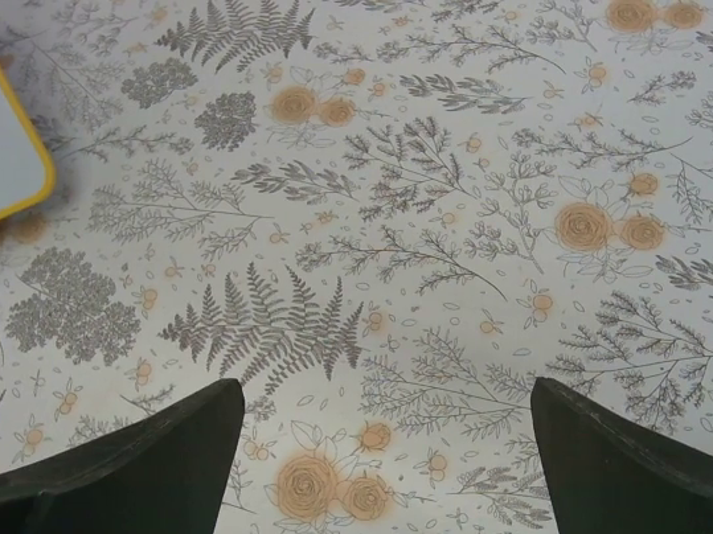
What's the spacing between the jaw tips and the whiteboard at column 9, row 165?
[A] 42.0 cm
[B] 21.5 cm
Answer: A
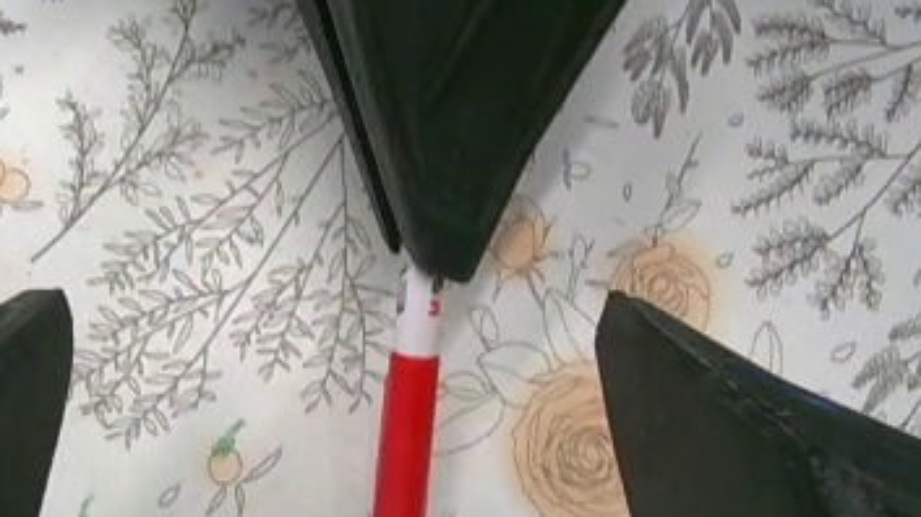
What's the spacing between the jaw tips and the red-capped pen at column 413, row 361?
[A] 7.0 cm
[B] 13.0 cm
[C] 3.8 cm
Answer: A
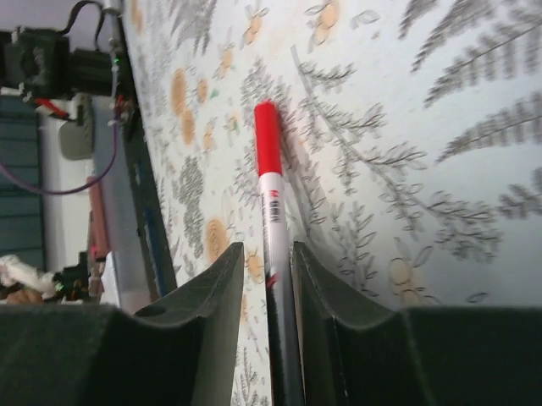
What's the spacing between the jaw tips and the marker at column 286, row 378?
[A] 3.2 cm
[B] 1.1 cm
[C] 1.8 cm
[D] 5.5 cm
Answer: D
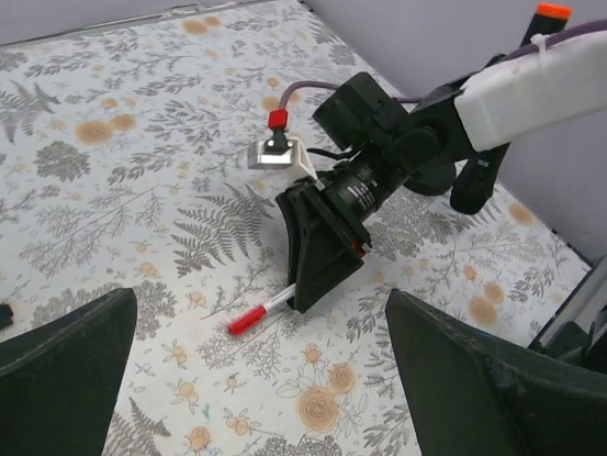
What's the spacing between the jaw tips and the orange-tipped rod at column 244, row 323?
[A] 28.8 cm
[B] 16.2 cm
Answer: A
